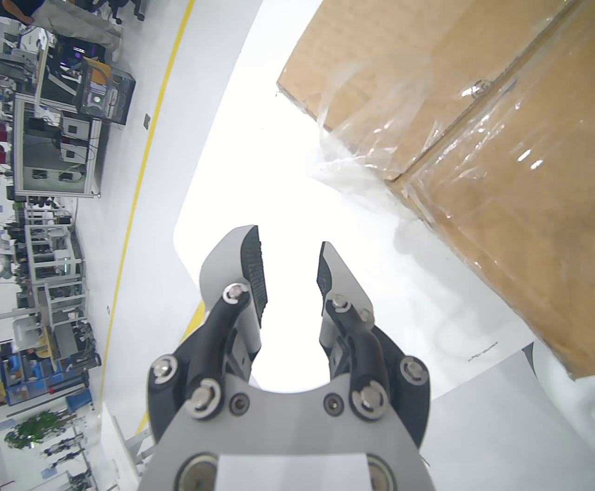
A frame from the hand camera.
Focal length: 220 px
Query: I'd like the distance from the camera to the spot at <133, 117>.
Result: Maybe 210.6 centimetres.
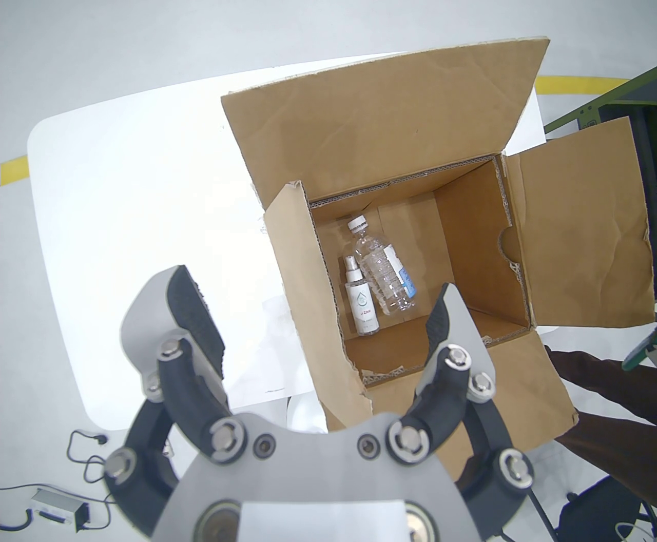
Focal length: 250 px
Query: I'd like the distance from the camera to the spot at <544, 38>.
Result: Maybe 19.8 centimetres.
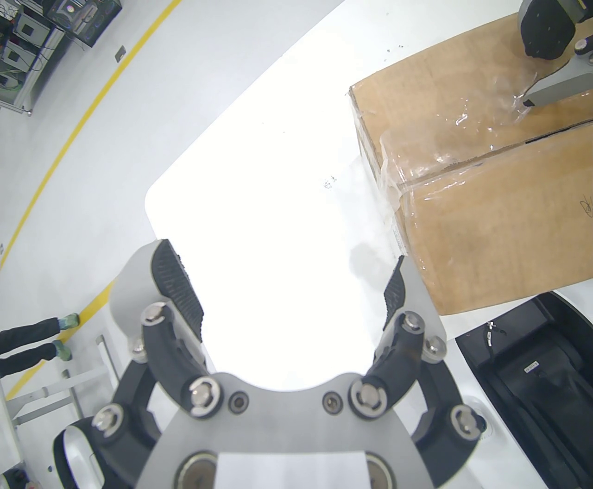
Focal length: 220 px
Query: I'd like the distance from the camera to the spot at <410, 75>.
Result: Maybe 20.3 centimetres.
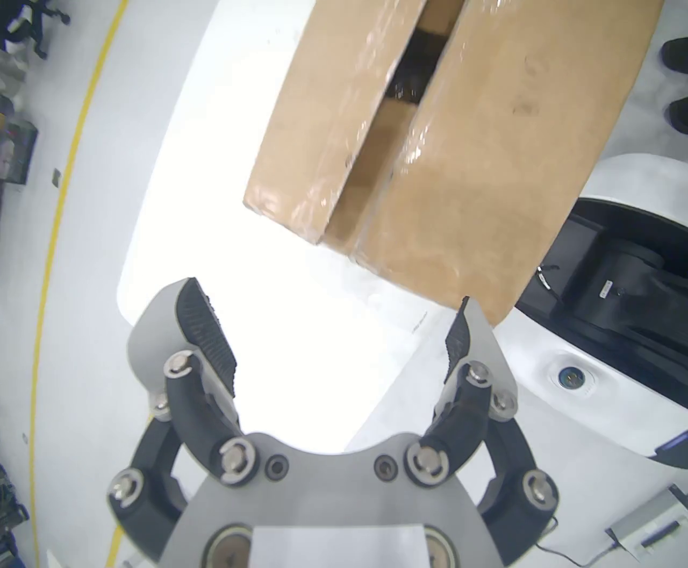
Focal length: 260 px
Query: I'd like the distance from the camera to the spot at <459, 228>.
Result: Maybe 19.9 centimetres.
